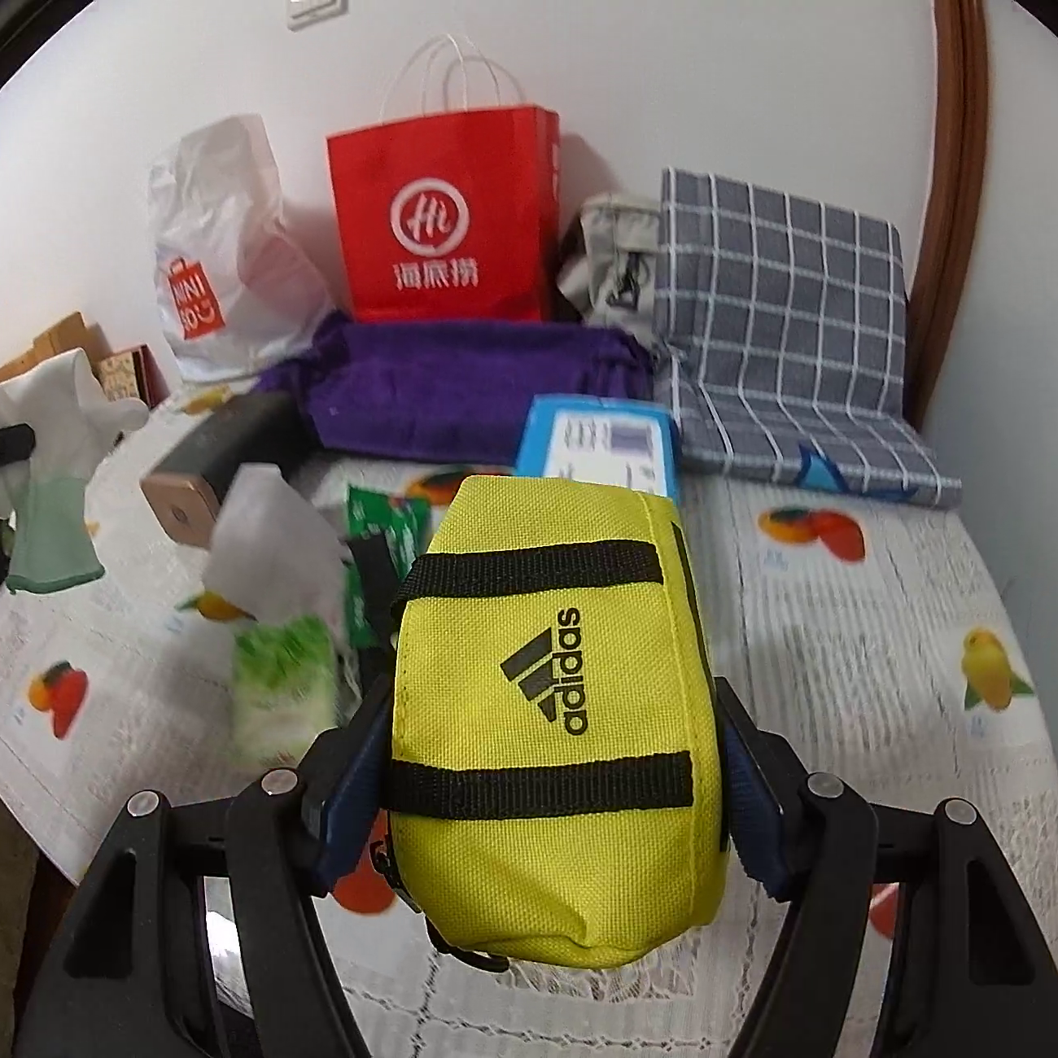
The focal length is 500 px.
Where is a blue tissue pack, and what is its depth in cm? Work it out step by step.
Location: (601, 444)
Endpoints: (523, 428), (676, 455)
Span in the image = √((676 − 523)² + (455 − 428)²) = 155 px
Physical span ≈ 9.1 cm
Distance from the camera = focal length × physical span ÷ span in the image = 500 × 9.1 ÷ 155 = 29.4 cm
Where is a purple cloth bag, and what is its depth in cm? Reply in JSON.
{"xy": [462, 391], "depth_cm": 44.0}
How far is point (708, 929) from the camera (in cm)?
15.2
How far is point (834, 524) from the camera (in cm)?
31.9
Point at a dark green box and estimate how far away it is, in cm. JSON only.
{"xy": [218, 465], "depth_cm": 27.7}
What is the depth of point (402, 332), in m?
0.498
